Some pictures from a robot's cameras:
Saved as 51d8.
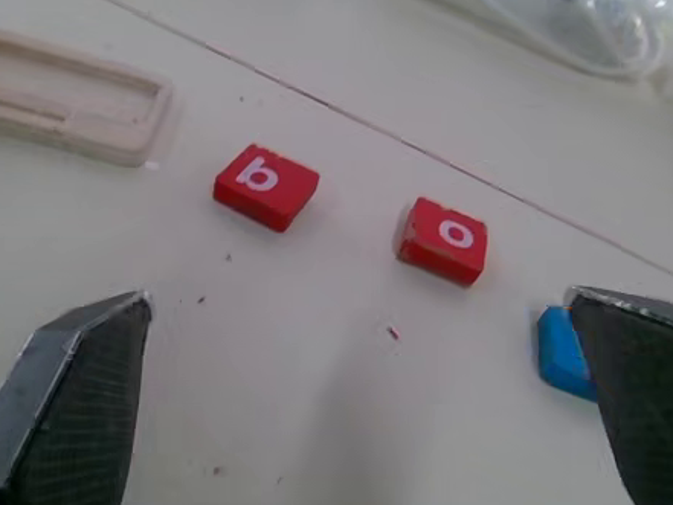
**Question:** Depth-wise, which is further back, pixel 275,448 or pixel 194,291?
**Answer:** pixel 194,291

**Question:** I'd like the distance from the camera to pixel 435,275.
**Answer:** Roughly 21.5 centimeters.

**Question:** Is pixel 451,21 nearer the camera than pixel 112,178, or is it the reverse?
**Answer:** Should be pixel 112,178.

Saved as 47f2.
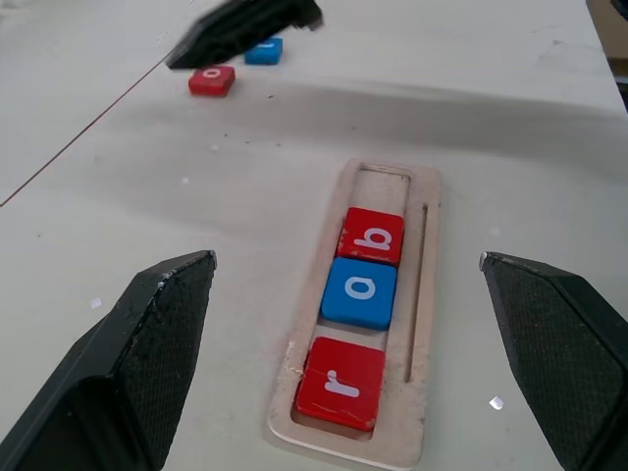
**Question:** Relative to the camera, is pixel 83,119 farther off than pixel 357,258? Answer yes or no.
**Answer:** yes

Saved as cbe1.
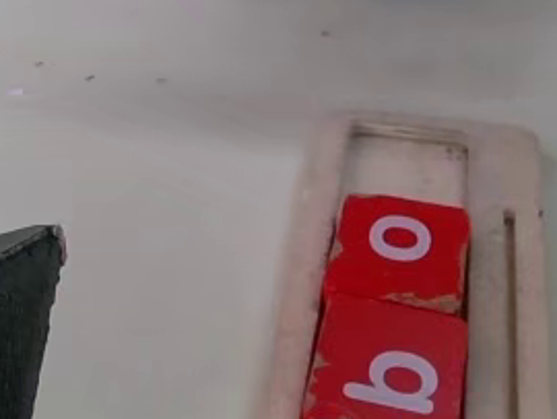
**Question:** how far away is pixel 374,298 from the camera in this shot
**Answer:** The depth is 18.1 centimeters.

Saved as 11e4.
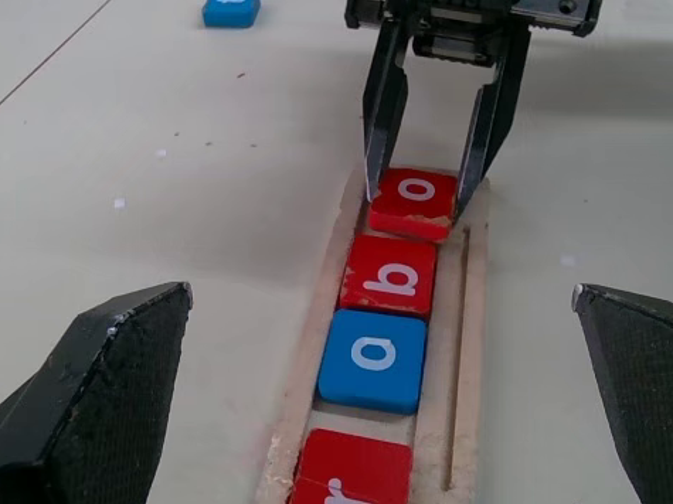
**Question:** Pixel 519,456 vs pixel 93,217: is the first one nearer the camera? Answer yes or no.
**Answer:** yes

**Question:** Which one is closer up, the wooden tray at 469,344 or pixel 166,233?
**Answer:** The wooden tray at 469,344 is nearer.

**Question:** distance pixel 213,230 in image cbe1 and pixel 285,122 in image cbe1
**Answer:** approx 4.4 centimeters

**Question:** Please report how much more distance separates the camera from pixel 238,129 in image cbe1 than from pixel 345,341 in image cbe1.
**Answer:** Roughly 4.8 centimeters.

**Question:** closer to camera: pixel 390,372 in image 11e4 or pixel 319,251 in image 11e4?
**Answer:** Pixel 390,372 in image 11e4 is the nearer one.

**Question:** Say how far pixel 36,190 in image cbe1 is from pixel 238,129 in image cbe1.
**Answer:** Roughly 5.6 centimeters in a straight line.

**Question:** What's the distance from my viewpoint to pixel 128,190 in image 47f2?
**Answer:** Its depth is about 22.8 centimeters.

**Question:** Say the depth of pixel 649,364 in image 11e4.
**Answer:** It's 8.0 centimeters away.

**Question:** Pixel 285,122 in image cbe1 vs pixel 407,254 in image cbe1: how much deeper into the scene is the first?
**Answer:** Approximately 3.5 centimeters.

